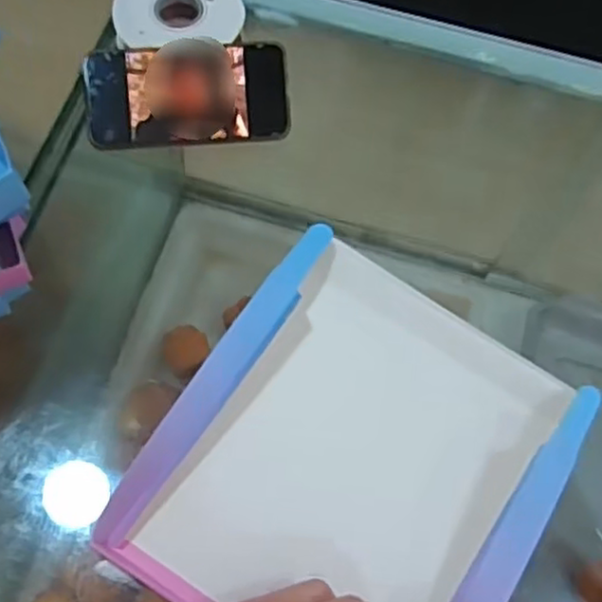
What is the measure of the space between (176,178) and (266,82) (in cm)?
36.6

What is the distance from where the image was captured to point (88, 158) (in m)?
0.824

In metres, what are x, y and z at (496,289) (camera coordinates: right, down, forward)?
(0.248, -0.010, 0.925)

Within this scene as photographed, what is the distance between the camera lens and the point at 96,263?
2.687 ft

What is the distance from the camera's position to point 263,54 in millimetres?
586

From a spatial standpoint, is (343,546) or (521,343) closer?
(343,546)

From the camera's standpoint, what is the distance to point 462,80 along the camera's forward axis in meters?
1.537

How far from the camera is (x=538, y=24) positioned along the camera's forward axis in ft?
6.052

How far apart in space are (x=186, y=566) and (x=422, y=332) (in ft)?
0.786

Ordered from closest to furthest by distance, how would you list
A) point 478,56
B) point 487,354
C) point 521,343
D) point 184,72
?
point 487,354 < point 184,72 < point 478,56 < point 521,343

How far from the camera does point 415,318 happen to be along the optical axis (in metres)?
0.521

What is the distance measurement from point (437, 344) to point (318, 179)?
3.666 feet

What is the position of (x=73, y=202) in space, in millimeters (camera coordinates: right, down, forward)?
(-261, -110, 792)

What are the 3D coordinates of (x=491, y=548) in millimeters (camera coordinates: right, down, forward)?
(123, 161, 441)

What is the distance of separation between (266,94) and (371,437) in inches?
11.40

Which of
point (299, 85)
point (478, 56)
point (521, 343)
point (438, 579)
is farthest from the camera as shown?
point (299, 85)

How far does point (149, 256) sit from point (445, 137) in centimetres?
89.4

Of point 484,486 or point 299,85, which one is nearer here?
point 484,486

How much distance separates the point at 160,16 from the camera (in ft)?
1.988

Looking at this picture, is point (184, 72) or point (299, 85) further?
point (299, 85)

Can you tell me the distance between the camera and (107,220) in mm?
820

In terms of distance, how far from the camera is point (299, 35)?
1.478 metres

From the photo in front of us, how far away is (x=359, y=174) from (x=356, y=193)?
4.1 centimetres
